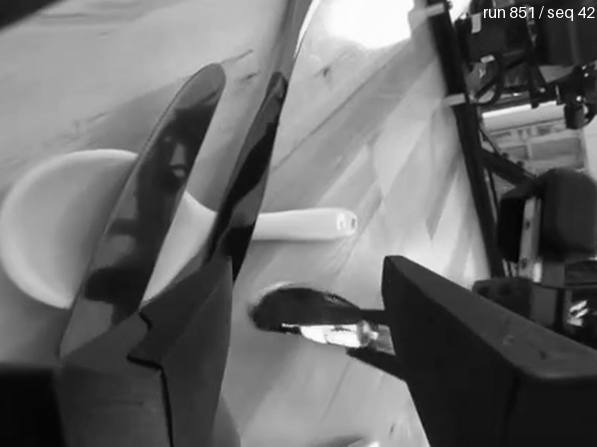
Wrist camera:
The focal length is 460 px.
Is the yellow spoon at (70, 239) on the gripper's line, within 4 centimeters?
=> No
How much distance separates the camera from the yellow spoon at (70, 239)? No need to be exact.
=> The camera is separated from the yellow spoon at (70, 239) by 11 centimeters.
